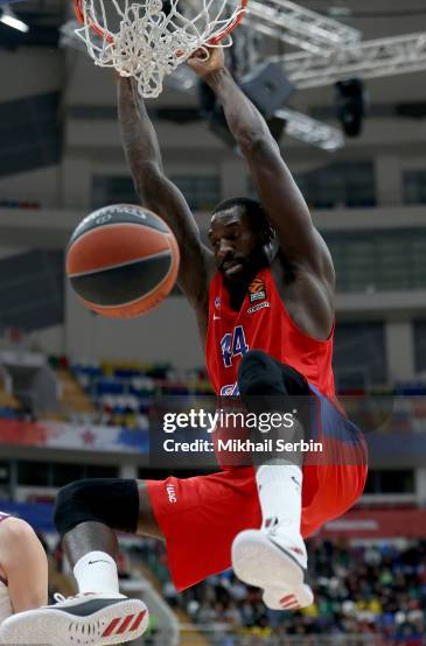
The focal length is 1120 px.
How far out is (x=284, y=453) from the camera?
3.74 metres

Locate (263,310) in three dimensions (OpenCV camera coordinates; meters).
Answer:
(0.19, -0.05, 4.25)

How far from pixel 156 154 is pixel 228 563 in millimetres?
1841

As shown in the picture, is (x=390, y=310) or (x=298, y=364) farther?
(x=390, y=310)

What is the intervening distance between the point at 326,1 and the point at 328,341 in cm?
2290

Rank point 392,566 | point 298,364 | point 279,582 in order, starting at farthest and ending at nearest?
point 392,566 → point 298,364 → point 279,582

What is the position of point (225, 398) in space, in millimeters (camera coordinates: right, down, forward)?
(49, 285, 4242)

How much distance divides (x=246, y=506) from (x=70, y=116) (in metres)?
24.0

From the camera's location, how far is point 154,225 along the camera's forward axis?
393 centimetres

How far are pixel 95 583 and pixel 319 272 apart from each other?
1.45 meters

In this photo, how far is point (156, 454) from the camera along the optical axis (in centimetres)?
479

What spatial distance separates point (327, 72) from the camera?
60.9ft

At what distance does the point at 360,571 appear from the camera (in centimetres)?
2141

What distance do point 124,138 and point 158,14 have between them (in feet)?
2.29

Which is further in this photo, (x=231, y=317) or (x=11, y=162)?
(x=11, y=162)

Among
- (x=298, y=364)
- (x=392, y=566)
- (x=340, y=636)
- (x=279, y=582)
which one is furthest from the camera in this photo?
(x=392, y=566)

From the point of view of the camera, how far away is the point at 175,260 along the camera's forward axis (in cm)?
392

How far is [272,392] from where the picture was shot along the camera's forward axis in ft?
12.1

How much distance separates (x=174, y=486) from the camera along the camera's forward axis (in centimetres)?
419

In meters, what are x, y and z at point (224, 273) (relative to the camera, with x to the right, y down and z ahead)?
(0.05, -0.20, 4.41)

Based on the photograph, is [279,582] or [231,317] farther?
[231,317]

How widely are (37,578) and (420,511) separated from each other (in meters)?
21.2

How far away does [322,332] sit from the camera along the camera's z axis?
14.0ft
